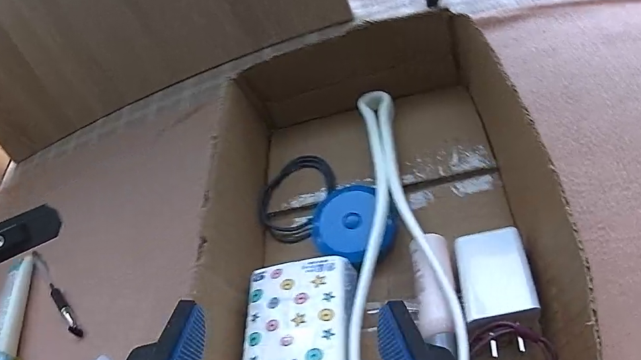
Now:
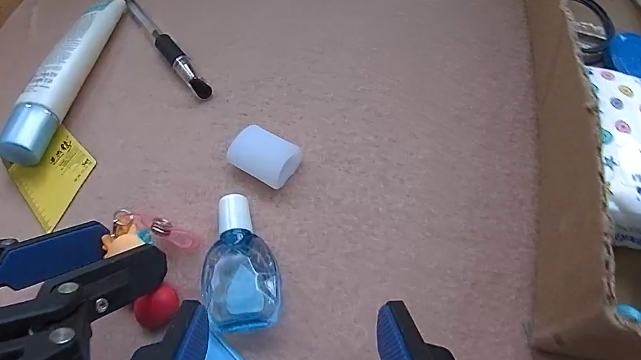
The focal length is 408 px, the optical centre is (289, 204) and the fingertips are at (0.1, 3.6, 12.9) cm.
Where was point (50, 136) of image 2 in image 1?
out of view
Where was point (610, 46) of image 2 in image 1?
[322, 211]
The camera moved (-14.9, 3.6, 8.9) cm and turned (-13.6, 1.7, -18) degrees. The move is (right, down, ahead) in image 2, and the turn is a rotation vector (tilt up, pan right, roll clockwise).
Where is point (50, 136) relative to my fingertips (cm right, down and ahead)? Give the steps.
Match in image 1: out of view, so can't triangulate
Depth ≈ 21.6 cm
Right of the camera ≈ -14.6 cm
Down from the camera ≈ -4.2 cm
From the fingertips = (right, down, depth) − fingertips = (-14.6, -4.2, 21.6) − (0.1, 3.6, 12.9) = (-14.7, -7.8, 8.7) cm
Between the fingers? no
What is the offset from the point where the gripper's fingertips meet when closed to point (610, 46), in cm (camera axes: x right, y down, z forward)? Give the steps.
Match in image 1: (322, 211)
Lens distortion: too large to triangulate
Depth ≈ 14.8 cm
Right of the camera ≈ 16.4 cm
Down from the camera ≈ -8.1 cm
From the fingertips = (right, down, depth) − fingertips = (16.4, -8.1, 14.8) − (0.1, 3.6, 12.9) = (16.3, -11.7, 1.9) cm
Between the fingers? no
